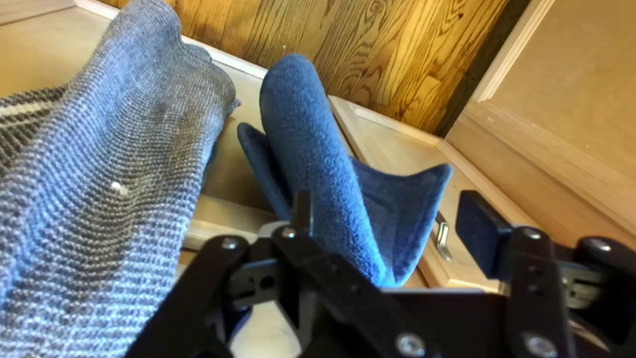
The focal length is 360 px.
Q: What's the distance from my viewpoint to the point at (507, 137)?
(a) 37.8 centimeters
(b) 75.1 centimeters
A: b
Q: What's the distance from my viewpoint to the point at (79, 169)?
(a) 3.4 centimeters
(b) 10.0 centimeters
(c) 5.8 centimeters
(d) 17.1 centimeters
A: d
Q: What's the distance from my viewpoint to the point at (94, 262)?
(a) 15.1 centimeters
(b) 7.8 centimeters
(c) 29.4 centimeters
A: a
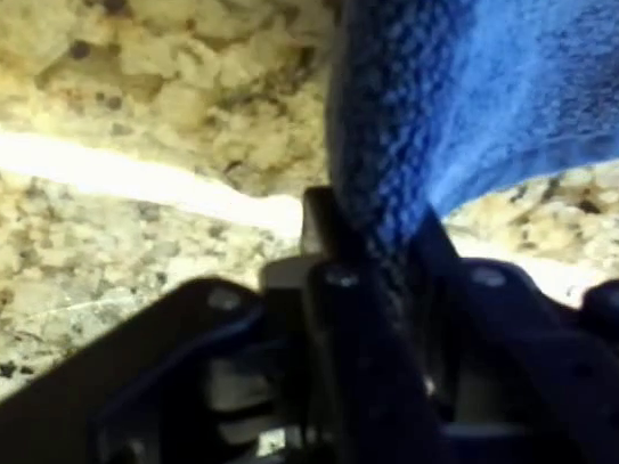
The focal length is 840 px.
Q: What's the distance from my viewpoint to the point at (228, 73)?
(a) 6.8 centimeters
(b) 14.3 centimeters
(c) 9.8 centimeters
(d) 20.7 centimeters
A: d
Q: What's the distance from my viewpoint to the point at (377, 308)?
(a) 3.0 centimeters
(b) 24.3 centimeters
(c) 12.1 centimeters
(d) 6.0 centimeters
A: c
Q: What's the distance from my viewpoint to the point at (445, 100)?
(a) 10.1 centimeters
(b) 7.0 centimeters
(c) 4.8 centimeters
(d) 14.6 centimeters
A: d
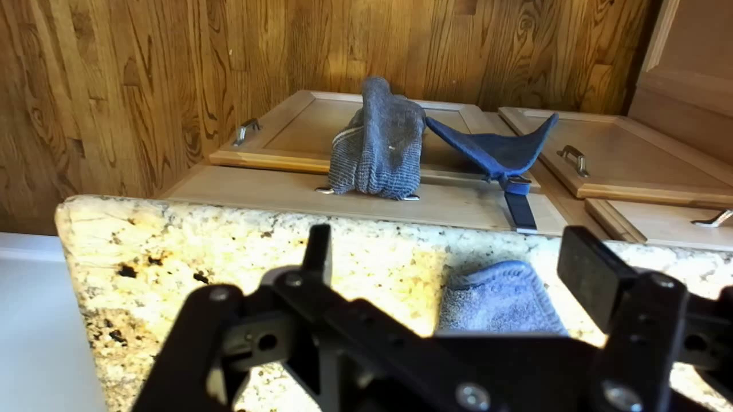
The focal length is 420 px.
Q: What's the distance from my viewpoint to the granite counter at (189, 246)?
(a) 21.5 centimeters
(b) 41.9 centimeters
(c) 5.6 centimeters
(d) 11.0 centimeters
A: b
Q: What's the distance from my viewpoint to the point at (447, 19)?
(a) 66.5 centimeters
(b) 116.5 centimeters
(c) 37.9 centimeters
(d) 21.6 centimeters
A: b
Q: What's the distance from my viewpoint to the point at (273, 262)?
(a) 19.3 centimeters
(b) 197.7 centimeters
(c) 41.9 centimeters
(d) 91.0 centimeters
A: c
